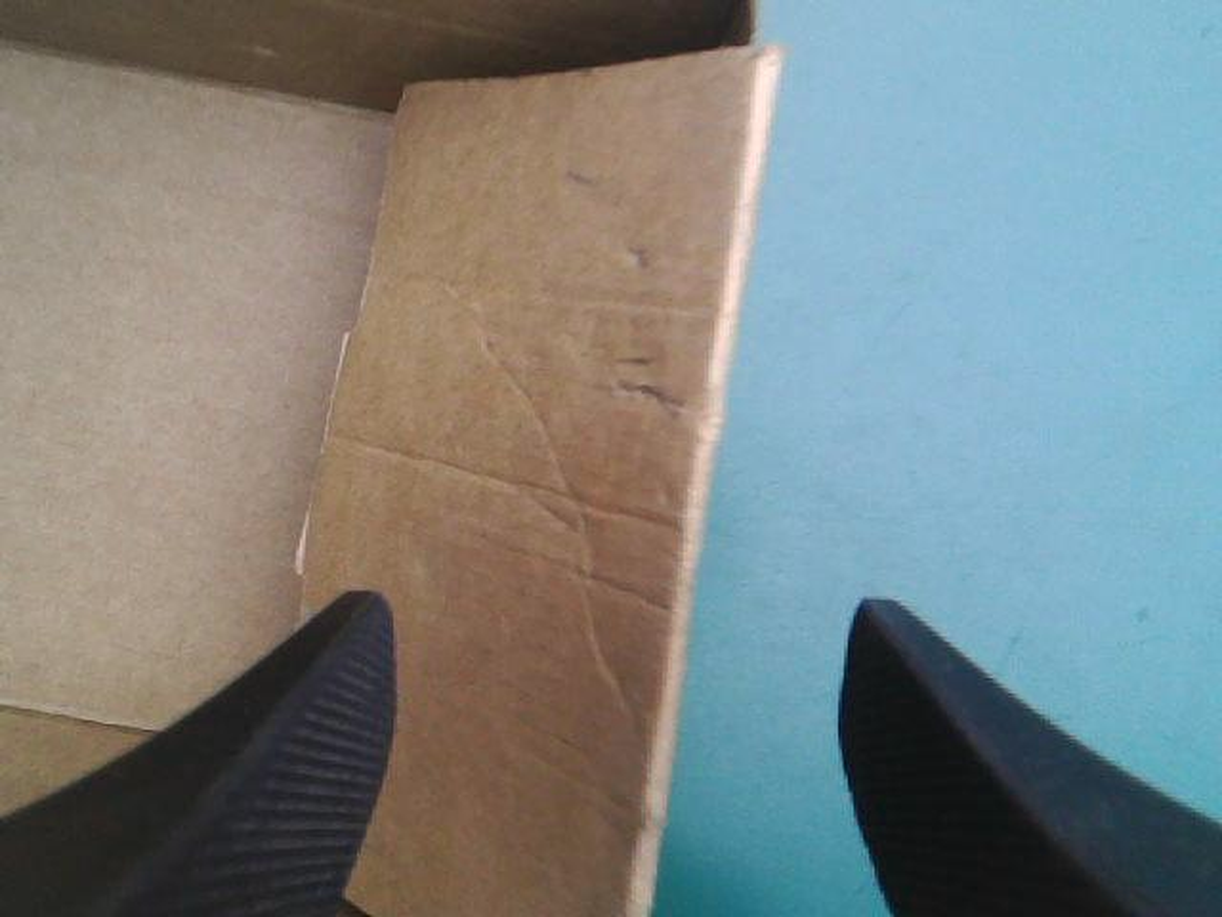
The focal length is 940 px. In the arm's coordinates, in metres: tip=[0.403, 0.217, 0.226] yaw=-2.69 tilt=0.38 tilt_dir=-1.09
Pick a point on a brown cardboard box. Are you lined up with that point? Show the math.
Brown cardboard box: pixel (520, 430)
Where the gripper would land: (618, 611)
Gap right in the image ~ -0.020 m
Gap up in the image ~ 0.031 m
Image right, in the arm's axes = (cos(yaw), sin(yaw)) = (cos(-2.69), sin(-2.69)) = (-0.900, -0.436)
Image up, in the arm's axes = (-sin(yaw), cos(yaw)) = (0.436, -0.900)
Move = gap right * image right + gap up * image up = -0.020 * (-0.900, -0.436) + 0.031 * (0.436, -0.900) = (0.032, -0.019) m
Target = tip + move = (0.403, 0.217) + (0.032, -0.019) = (0.435, 0.198) m
Length of the move = sqrt(0.032**2 + (-0.019)**2) = 0.037 m
Lined up (within 0.02 m)? 0.037 >= 0.02, so no
